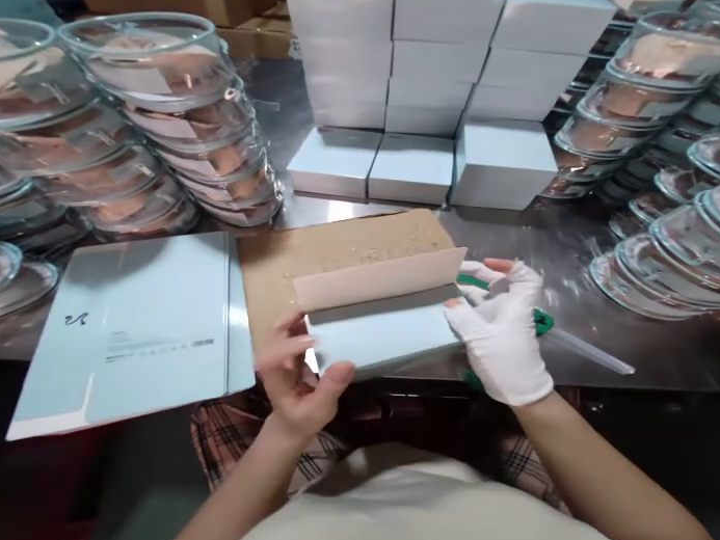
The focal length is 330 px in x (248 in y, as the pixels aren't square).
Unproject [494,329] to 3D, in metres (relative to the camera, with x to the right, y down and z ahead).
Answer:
(0.103, 0.059, 0.250)

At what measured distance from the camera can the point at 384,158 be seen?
568mm

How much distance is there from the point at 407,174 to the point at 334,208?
249.7 cm

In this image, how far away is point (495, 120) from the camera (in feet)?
1.69

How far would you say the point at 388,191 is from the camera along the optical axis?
1.854 feet

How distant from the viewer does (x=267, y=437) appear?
30.8 cm

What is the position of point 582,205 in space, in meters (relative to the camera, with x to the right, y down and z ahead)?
(0.428, -0.165, 0.595)

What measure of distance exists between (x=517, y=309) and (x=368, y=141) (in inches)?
20.17

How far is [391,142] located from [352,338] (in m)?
0.52

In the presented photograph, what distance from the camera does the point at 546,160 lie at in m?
0.47

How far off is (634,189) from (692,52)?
0.26 metres

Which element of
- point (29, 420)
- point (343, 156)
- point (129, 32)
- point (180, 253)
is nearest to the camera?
point (129, 32)

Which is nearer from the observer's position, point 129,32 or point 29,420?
point 129,32

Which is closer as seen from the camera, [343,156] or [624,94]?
[624,94]

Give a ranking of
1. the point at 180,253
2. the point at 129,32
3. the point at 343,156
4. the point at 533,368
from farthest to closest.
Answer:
the point at 343,156 > the point at 180,253 > the point at 129,32 > the point at 533,368

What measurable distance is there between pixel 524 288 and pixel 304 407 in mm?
209

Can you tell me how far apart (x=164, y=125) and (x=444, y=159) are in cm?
41.7

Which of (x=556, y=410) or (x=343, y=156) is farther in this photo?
(x=343, y=156)

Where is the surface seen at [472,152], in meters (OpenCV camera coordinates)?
(0.169, -0.234, 0.469)

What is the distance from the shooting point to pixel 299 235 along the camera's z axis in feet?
1.80

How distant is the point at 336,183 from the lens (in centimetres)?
56.4

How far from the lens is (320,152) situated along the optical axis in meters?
0.58

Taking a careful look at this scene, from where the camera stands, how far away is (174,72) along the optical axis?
1.028 ft
